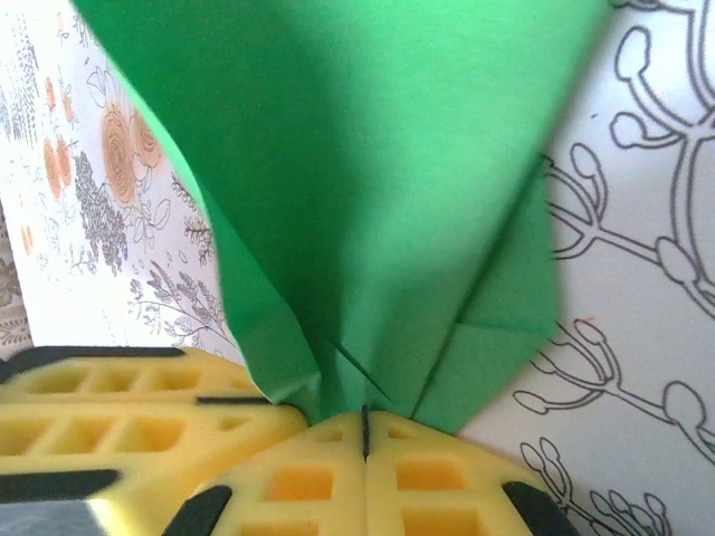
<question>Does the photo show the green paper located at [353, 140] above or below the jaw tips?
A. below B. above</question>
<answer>B.</answer>
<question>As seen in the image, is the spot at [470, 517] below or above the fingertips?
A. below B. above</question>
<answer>A.</answer>
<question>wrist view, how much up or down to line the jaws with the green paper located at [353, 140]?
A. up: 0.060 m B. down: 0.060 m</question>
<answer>A.</answer>
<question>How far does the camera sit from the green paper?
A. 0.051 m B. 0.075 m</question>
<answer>B.</answer>
